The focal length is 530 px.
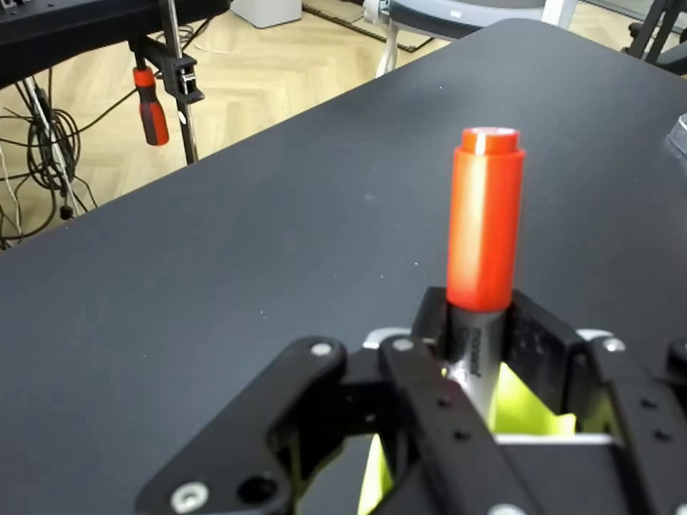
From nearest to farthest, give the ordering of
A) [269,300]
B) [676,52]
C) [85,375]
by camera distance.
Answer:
1. [85,375]
2. [269,300]
3. [676,52]

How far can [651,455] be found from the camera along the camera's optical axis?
0.257ft

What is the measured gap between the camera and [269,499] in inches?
3.40

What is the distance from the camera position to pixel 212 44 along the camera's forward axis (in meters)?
2.183

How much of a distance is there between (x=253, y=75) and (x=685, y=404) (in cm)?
211.0

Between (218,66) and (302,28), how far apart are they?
0.499m

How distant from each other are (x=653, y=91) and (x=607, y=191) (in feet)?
0.705

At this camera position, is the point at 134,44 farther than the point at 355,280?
Yes

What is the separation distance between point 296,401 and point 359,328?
8.56 inches

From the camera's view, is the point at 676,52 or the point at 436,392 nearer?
the point at 436,392

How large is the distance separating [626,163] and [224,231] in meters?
0.352

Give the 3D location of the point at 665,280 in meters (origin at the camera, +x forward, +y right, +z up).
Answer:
(0.365, 0.229, -0.017)

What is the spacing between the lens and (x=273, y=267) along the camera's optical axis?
1.151ft

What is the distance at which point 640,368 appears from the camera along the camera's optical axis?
109 millimetres

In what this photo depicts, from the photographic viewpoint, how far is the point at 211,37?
222.4cm

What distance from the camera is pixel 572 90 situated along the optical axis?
21.62 inches

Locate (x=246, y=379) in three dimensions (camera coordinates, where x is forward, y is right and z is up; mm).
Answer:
(293, -52, -66)

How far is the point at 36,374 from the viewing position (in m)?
0.289

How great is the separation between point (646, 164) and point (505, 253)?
0.402m

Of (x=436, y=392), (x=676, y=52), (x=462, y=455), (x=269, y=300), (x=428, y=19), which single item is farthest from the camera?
(x=676, y=52)

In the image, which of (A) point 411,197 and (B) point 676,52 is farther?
(B) point 676,52

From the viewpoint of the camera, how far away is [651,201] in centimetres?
42.7

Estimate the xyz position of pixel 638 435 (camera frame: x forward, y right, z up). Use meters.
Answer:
(0.084, 0.048, -0.029)
